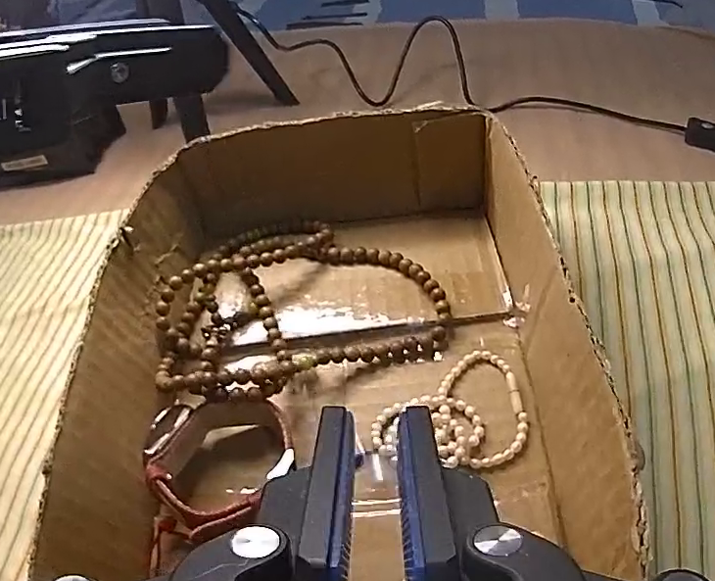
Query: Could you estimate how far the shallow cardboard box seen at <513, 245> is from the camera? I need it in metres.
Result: Approximately 0.261 metres.
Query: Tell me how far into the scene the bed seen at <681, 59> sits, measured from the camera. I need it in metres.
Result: Approximately 0.422 metres.
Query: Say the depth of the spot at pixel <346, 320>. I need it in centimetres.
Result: Approximately 27.4 centimetres.
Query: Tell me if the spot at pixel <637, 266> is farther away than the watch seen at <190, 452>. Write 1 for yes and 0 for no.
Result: 1
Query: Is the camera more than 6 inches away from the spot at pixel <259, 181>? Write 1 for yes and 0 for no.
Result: 1
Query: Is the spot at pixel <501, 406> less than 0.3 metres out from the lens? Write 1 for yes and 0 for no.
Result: 1
